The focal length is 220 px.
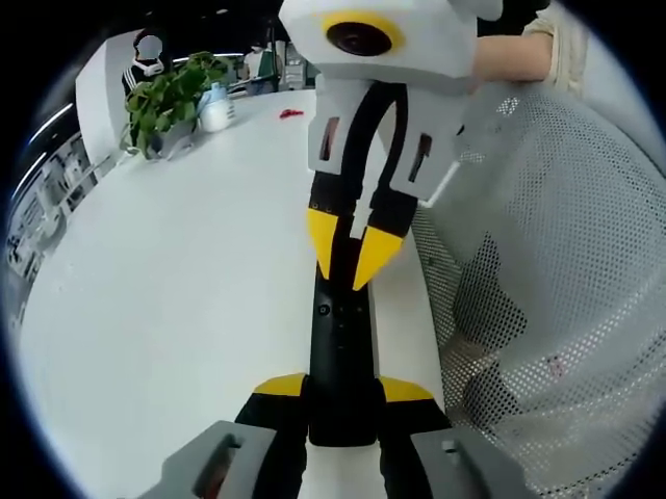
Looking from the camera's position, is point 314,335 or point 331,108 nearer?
point 331,108

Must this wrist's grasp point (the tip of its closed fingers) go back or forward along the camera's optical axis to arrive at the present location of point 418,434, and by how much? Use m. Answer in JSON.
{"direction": "back", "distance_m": 0.067}

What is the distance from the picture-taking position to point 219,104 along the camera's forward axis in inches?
15.46

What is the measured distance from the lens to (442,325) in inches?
6.20

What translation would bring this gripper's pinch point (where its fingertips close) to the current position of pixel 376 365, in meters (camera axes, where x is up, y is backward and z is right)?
(-0.012, -0.007, 0.023)

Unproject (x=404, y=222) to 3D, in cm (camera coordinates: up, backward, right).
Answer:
(2.3, -10.7, 3.0)

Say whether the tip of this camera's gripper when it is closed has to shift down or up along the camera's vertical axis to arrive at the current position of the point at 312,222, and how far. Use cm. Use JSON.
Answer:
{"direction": "up", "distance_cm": 7.7}

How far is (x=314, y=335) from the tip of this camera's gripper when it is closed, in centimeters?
1.9

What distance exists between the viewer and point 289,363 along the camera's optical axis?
5.06 inches

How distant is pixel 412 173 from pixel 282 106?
822 millimetres

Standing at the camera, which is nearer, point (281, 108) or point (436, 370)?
point (436, 370)

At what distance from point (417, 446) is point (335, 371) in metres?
0.07

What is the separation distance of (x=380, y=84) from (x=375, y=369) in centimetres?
16.6

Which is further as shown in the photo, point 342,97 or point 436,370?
point 436,370

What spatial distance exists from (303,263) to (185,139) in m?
0.50

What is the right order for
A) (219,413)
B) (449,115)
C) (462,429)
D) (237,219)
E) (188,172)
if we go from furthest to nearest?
(188,172)
(237,219)
(219,413)
(449,115)
(462,429)

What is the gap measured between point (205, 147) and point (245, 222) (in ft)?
1.21

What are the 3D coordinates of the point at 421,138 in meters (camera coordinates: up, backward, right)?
(0.062, -0.088, 0.037)

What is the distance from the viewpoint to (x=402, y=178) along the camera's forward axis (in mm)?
98

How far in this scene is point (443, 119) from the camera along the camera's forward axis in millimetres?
78

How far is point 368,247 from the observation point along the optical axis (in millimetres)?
118

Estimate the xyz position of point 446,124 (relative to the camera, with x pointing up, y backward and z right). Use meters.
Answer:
(0.068, -0.078, 0.048)

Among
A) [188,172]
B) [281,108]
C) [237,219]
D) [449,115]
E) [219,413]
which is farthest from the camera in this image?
[281,108]

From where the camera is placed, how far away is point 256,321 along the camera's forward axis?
145 mm

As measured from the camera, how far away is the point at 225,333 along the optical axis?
13.7cm

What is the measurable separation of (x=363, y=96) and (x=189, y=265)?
0.649 ft

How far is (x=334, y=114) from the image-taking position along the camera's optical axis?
96 mm
